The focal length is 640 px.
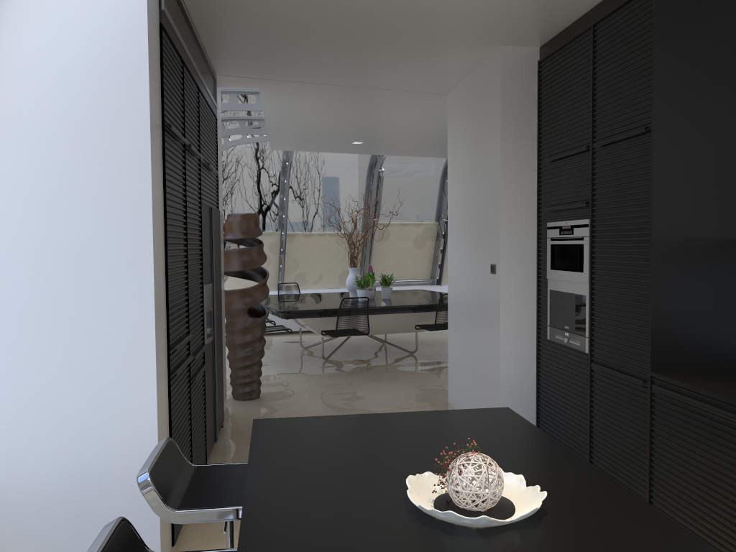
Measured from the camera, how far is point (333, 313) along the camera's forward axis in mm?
7640

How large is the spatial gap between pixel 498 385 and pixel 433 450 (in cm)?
272

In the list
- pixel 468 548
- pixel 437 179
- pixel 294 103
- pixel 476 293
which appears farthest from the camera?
pixel 437 179

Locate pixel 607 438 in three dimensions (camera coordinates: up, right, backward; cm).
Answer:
(-93, 137, -366)

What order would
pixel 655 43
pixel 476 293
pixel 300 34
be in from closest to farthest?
pixel 655 43
pixel 300 34
pixel 476 293

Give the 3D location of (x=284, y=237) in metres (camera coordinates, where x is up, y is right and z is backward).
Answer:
(0.65, -1.39, -10.71)

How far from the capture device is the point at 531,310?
4.61 meters

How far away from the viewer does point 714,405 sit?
2770mm

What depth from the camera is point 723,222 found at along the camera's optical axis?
3241 mm

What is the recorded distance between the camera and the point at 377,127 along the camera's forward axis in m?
7.57

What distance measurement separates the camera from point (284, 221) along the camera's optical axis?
35.1ft

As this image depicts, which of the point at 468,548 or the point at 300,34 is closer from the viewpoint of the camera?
the point at 468,548

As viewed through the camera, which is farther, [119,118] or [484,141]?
[484,141]

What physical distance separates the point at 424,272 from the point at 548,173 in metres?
7.81

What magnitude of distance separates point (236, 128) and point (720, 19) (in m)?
6.57

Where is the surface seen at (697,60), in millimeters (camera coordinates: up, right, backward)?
(1077, 1643, -3178)

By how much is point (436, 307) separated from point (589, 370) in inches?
170

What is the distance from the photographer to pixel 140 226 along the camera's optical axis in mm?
2756

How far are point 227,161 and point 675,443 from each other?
27.9 ft

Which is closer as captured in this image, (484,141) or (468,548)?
(468,548)

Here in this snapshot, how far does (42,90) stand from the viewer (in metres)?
2.68

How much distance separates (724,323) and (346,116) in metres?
4.60

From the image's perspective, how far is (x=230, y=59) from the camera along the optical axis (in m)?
4.75
